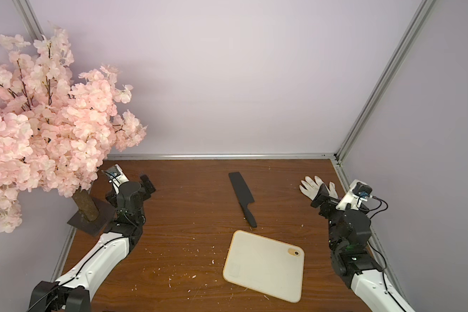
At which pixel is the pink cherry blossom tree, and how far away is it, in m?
(74, 120), 0.652 m
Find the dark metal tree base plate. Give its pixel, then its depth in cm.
(78, 221), 102.4 cm
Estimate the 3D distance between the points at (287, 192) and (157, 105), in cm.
81.3
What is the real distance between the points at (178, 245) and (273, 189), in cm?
46.5
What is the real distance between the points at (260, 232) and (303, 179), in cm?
33.5
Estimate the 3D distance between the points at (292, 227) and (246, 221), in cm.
17.7
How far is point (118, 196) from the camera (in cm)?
62.9
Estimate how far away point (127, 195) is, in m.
0.631
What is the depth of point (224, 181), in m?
1.139
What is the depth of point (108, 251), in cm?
55.1
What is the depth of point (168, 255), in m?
0.929
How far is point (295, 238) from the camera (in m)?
0.969
